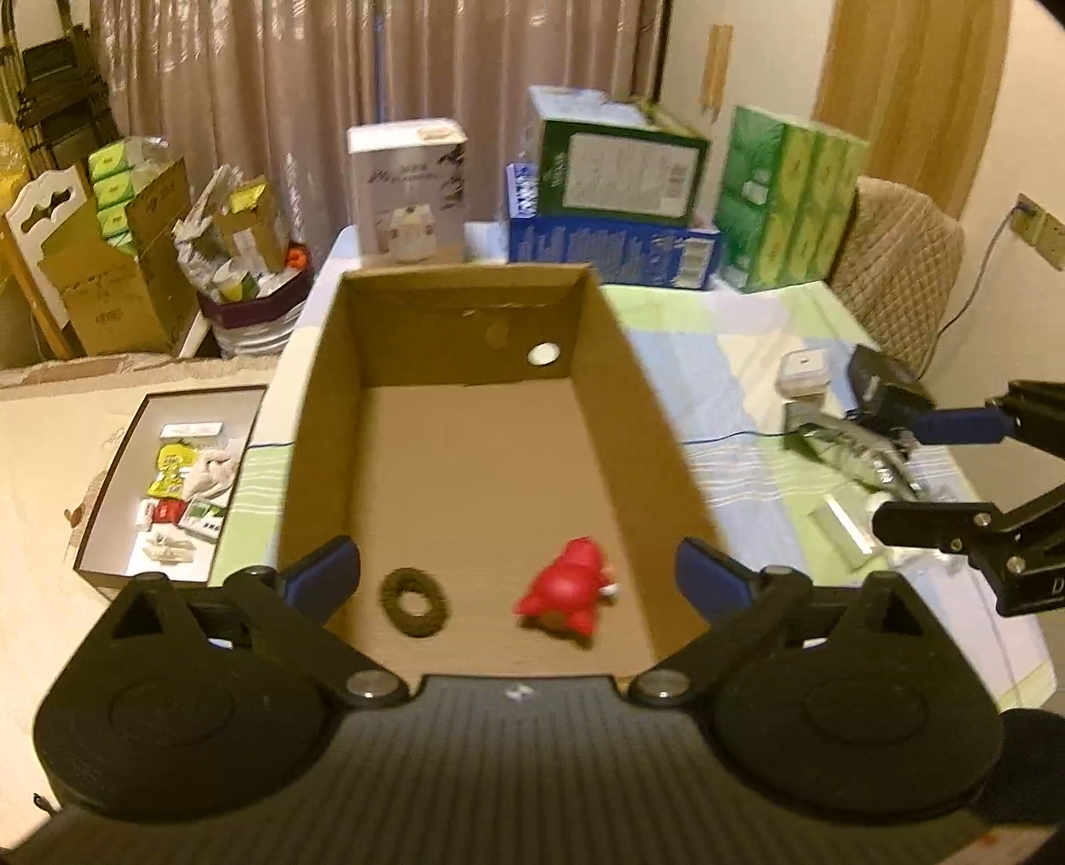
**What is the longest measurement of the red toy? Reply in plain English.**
Looks like 69 millimetres.

